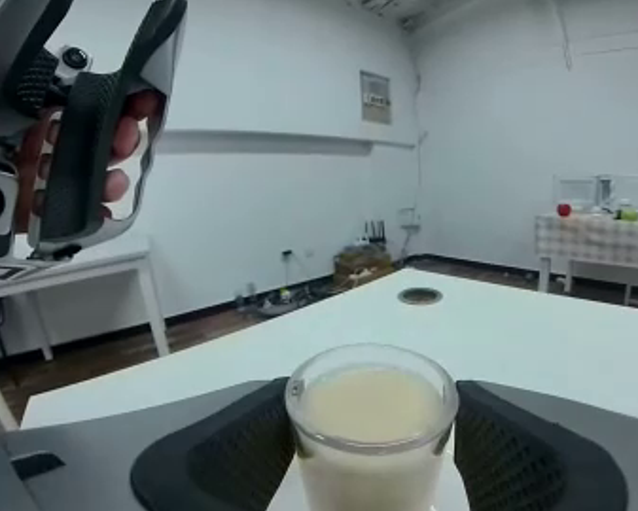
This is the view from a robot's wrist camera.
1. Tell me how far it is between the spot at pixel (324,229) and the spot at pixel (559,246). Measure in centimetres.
It's about 201.4 centimetres.
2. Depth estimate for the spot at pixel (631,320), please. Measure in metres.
That's 0.221 metres.
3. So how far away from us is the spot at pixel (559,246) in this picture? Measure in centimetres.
Estimated at 122.9 centimetres.
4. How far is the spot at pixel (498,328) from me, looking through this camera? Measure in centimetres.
About 29.4 centimetres from the camera.
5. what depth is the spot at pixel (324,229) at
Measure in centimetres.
It's about 278.5 centimetres away.
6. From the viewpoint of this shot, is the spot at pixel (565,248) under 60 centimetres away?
nope
